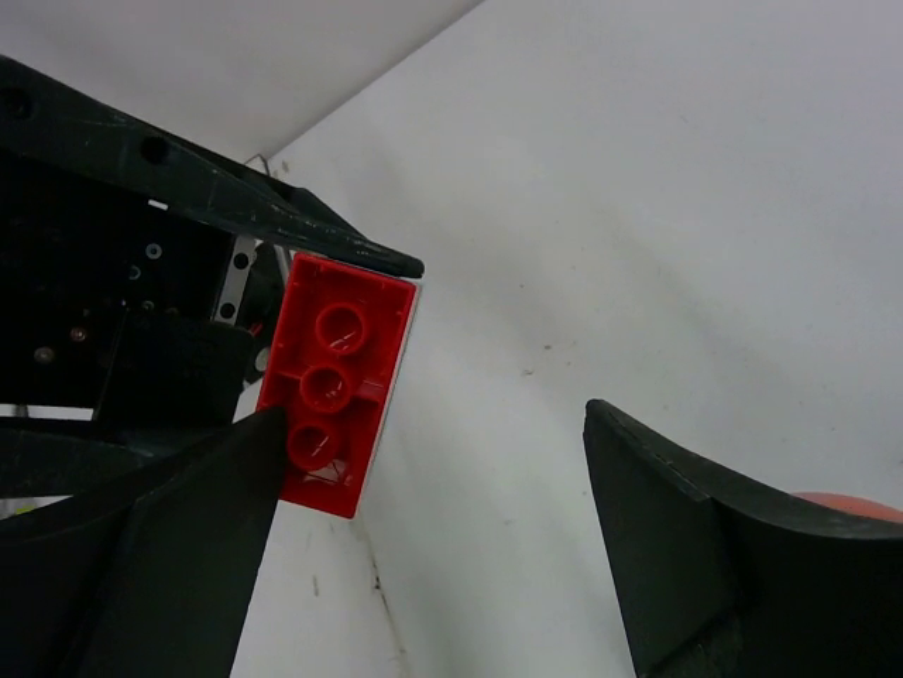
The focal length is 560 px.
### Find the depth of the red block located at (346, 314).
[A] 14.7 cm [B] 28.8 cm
A

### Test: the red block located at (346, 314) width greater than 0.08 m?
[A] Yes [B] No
B

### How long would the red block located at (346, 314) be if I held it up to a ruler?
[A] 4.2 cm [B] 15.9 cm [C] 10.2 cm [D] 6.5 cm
D

